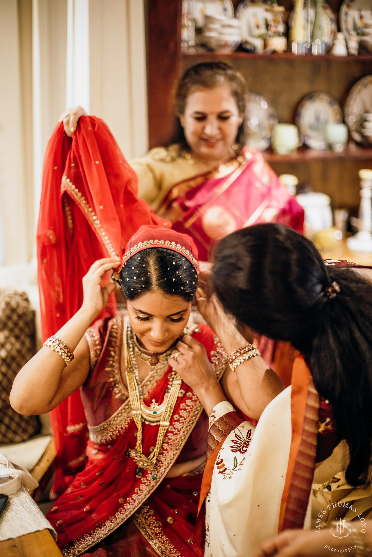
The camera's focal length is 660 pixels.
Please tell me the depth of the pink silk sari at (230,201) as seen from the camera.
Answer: 222.1 cm.
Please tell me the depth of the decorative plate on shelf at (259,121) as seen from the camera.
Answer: 257.1 cm.
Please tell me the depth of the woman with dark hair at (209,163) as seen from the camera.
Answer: 223.2 cm.
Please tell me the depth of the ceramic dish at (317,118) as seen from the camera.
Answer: 267.1 cm.
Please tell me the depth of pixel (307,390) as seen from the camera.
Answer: 132.3 cm.
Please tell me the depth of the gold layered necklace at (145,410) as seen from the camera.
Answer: 155.1 cm.
